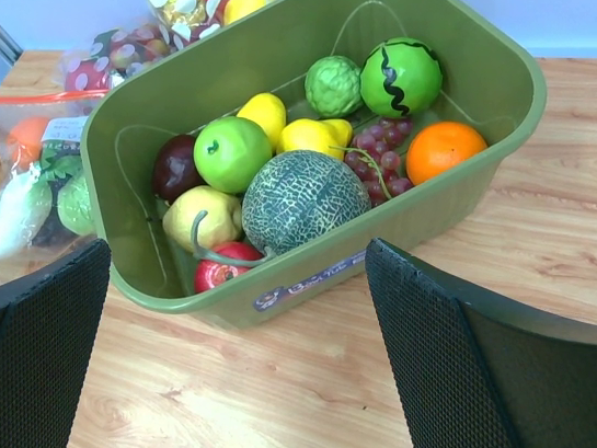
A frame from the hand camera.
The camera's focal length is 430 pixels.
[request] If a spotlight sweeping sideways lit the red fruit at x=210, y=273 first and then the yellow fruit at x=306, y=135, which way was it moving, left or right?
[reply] right
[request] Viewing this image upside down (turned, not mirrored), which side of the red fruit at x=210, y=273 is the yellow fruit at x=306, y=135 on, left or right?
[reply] left
